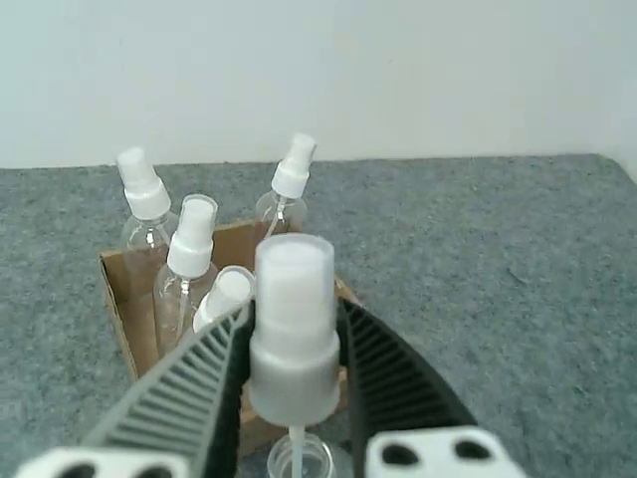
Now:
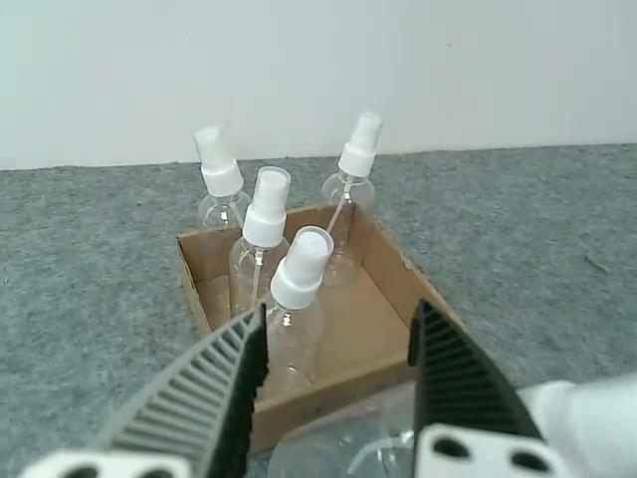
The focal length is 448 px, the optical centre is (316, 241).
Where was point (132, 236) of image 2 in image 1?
[53, 248]
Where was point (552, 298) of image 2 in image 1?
[476, 311]
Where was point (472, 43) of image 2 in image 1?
[411, 55]
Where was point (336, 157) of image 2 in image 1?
[276, 163]
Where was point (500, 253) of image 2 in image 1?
[431, 265]
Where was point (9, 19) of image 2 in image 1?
out of view
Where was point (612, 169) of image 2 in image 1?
[538, 181]
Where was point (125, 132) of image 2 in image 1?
[48, 132]
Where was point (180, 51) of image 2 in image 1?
[108, 49]
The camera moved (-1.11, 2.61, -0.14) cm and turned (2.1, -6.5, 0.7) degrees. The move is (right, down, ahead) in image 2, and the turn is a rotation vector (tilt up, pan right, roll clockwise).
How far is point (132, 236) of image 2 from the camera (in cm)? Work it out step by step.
Match in image 1: (53, 248)
Lens distortion: small
Without the rotation = (53, 248) rotated by (-2.1, 6.5, -0.7) degrees = (117, 266)
Shift in y = 266 - 236 = 30 px
Pixels from centre = 266 - 241 = 25 px
Depth = (focal length × move down - pixels from centre × move ahead) / shift = (448 × 2.61 - 25 × (-0.14)) / 30 = (1169.28 - (-3.5)) / 30 = 1172.78 / 30 = 39.1 cm
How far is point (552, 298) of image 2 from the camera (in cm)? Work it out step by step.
Match in image 1: (476, 311)
Lens distortion: small
Without the rotation = (476, 311) rotated by (-2.1, 6.5, -0.7) degrees = (538, 329)
Shift in y = 329 - 298 = 31 px
Pixels from centre = 329 - 241 = 88 px
Depth = (focal length × move down - pixels from centre × move ahead) / shift = (448 × 2.61 - 88 × (-0.14)) / 31 = (1169.28 - (-12.32)) / 31 = 1181.6 / 31 = 38.1 cm
